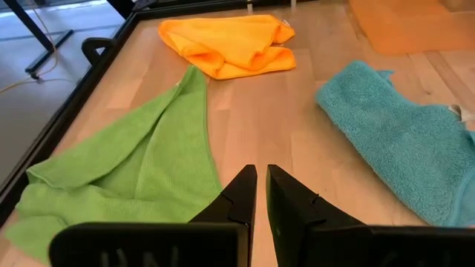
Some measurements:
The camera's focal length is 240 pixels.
Q: To lose sight of the green towel at column 136, row 175 as quickly as possible by panning, which way should the camera go, left or right?
A: Right.
Q: Pulling the teal towel at column 411, row 138 to centre it in the picture: is the leading edge its left or right side?
A: Left.
Q: After the wrist spins the camera 360 degrees about its viewing axis, where does the teal towel at column 411, row 138 appear, left or right?
A: Right.
